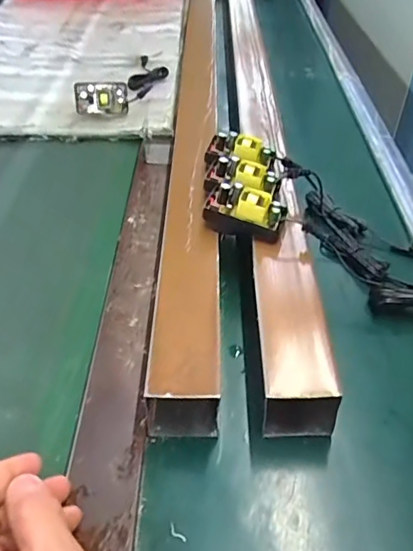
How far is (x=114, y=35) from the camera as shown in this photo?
95.0 centimetres

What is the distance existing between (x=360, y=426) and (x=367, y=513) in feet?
0.203

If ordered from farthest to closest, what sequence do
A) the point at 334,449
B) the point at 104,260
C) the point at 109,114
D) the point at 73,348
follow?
the point at 109,114 > the point at 104,260 > the point at 73,348 > the point at 334,449

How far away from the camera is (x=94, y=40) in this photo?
93.3 centimetres

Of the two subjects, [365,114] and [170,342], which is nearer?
[170,342]

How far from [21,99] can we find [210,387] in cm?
59.8

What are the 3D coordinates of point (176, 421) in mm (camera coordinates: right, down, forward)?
(-22, 106, 358)

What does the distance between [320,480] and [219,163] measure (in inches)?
11.37

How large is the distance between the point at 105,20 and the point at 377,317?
881 mm

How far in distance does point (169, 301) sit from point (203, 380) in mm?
70

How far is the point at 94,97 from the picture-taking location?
2.181ft

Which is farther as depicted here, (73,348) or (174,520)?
(73,348)

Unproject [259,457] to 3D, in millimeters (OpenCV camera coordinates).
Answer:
(37, 127, 344)

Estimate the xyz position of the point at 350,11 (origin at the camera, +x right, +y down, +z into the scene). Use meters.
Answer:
(0.356, -0.656, 1.199)

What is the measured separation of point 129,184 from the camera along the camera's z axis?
0.594 meters

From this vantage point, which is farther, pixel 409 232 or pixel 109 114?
pixel 109 114

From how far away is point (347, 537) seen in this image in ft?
0.999

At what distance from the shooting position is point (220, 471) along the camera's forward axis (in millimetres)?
337

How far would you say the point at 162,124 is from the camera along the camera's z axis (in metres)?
0.663

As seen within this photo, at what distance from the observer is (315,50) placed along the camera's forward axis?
2.989 ft

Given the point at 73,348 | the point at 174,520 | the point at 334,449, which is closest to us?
the point at 174,520

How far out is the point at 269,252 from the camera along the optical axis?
427 millimetres

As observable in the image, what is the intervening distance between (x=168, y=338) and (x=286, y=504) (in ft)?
0.434
